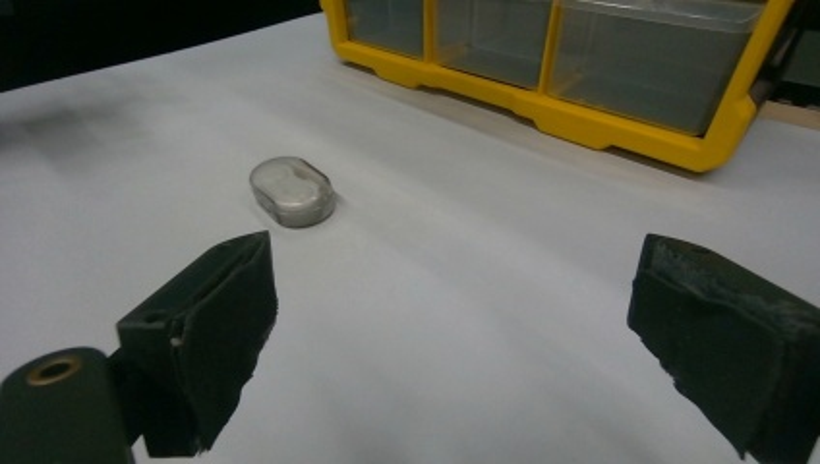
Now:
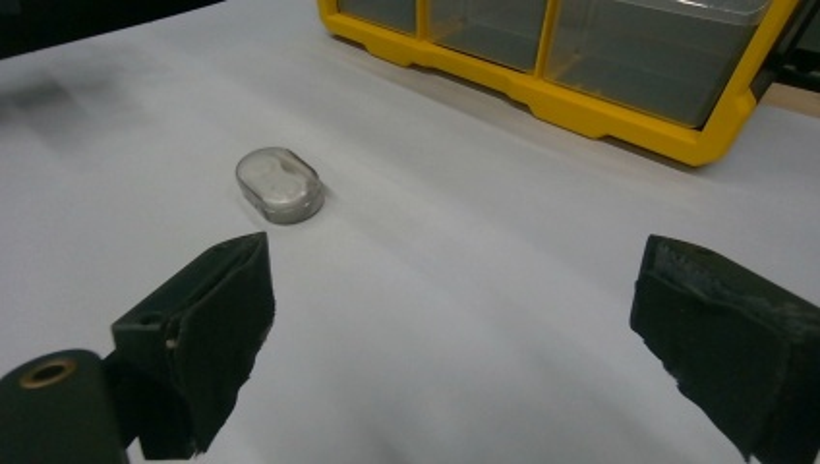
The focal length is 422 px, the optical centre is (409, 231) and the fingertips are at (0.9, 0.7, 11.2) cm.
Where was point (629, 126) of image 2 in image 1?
[633, 135]
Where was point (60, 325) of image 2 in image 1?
[68, 324]
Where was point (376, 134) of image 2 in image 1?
[385, 147]
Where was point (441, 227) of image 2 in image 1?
[450, 230]
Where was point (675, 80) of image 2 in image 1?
[675, 90]
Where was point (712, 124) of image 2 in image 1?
[714, 130]
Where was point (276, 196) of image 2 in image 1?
[289, 199]
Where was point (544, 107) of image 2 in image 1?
[549, 121]
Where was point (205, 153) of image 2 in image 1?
[219, 165]
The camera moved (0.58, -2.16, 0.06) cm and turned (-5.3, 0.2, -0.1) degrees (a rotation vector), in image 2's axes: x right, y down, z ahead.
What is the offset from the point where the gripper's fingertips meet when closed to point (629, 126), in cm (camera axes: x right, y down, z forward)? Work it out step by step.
Match in image 1: (633, 135)
Lens distortion: small
Corrected for the turn = (633, 135) rotated by (5.3, -0.2, 0.1) degrees = (637, 94)
Disparity in y = 94 − 126 = -32 px
Pixels from centre = 94 − 231 = -137 px
Depth = (focal length × move down − pixels from centre × move ahead) / disparity = (422 × (-2.16) − (-137) × 0.06) / (-32) = (-911.52 − (-8.22)) / (-32) = -903.3 / (-32) = 28.2 cm
Right of the camera = (x − centre x) × depth / focal length = (629 − 409) × 28.2 / 422 = 14.7 cm
Down from the camera = (y − centre y) × depth / focal length = (126 − 231) × 28.2 / 422 = -7.0 cm
From the fingertips = (right, down, depth) − fingertips = (14.7, -7.0, 28.2) − (0.9, 0.7, 11.2) = (13.8, -7.7, 17.0) cm
Between the fingers? no
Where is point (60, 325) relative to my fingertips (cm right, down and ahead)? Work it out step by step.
Match in image 1: (68, 324)
Lens distortion: small
Corrected for the turn = (68, 324) rotated by (5.3, -0.2, 0.1) degrees = (71, 283)
Disparity in y = 283 − 325 = -42 px
Pixels from centre = 283 − 231 = 52 px
Depth = (focal length × move down − pixels from centre × move ahead) / disparity = (422 × (-2.16) − 52 × 0.06) / (-42) = (-911.52 − 3.12) / (-42) = -914.64 / (-42) = 21.8 cm
Right of the camera ≈ -18.2 cm
Down from the camera ≈ 4.9 cm
From the fingertips = (right, down, depth) − fingertips = (-18.2, 4.9, 21.8) − (0.9, 0.7, 11.2) = (-19.1, 4.2, 10.6) cm
Between the fingers? no
